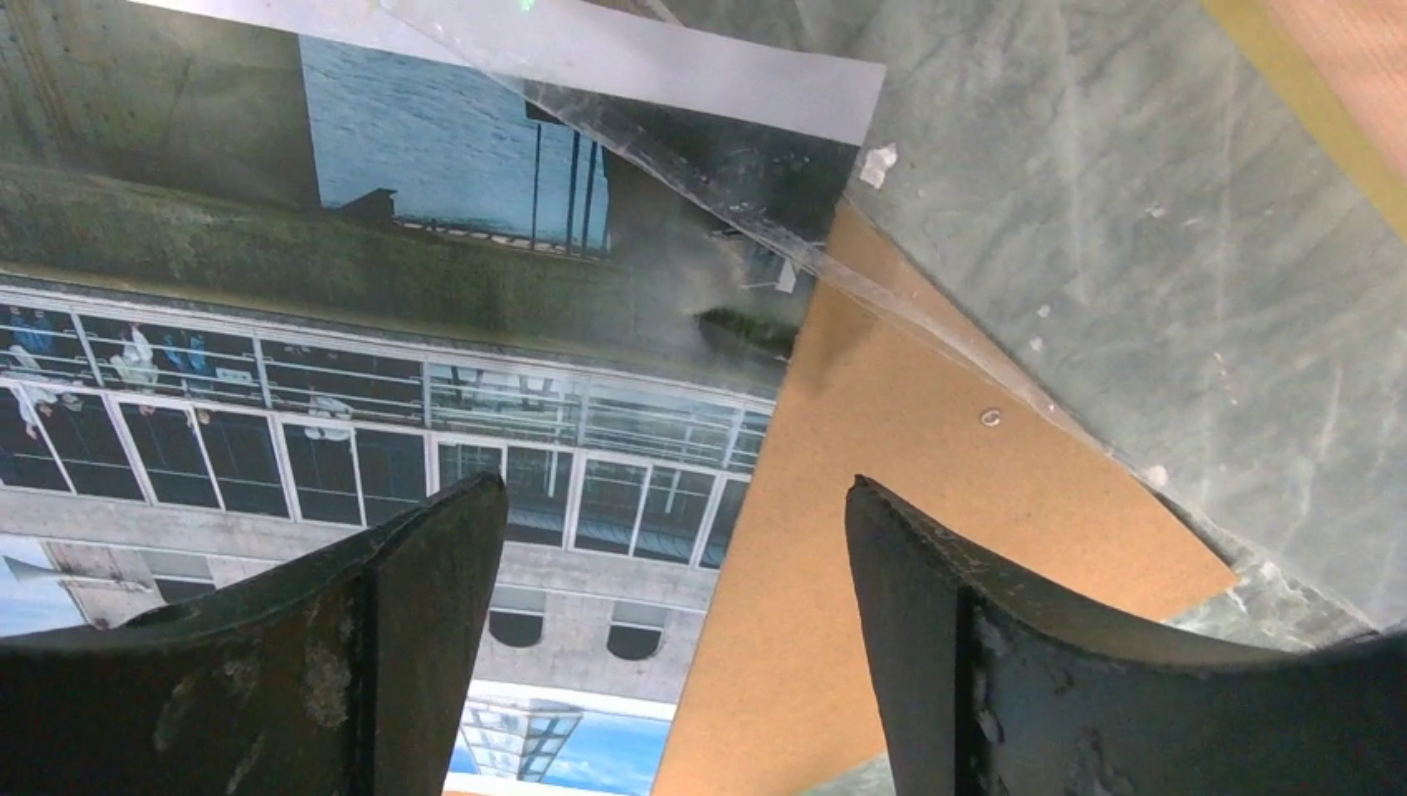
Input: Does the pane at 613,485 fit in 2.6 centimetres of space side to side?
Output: yes
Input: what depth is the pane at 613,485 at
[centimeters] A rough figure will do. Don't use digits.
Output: nineteen centimetres
